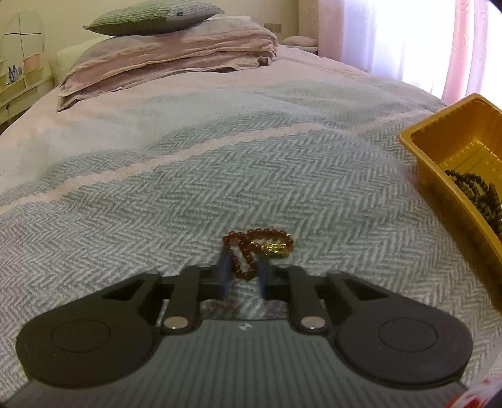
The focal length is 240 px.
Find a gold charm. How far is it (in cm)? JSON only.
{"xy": [272, 249], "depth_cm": 16.2}
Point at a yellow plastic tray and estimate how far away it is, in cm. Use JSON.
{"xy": [436, 141], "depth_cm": 21.4}
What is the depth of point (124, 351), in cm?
4.4
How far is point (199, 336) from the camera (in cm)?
5.5
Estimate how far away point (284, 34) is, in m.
1.709
